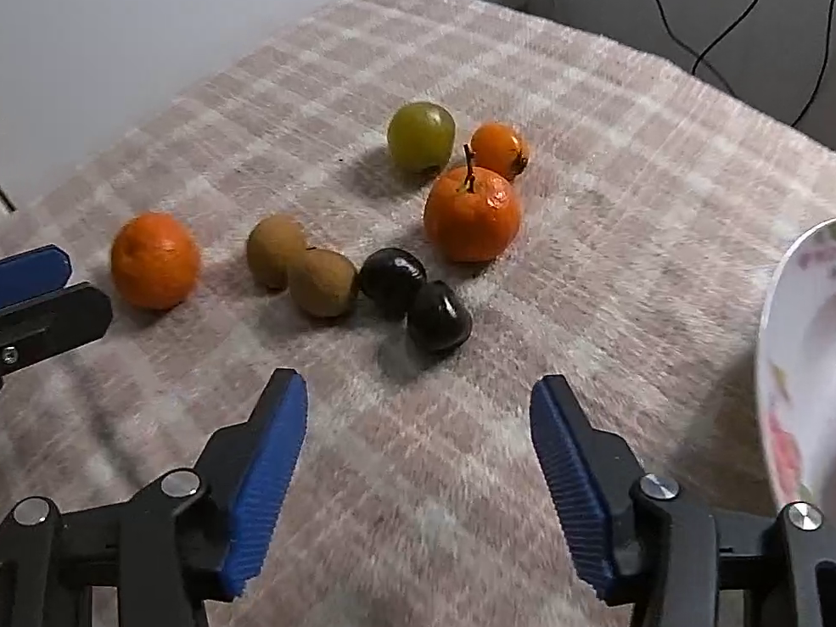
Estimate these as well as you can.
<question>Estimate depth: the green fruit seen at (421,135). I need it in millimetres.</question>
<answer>From the lens, the green fruit seen at (421,135) is about 229 mm away.</answer>
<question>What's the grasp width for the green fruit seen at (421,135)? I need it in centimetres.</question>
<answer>The physical width of the green fruit seen at (421,135) comes out to 3.1 cm.</answer>
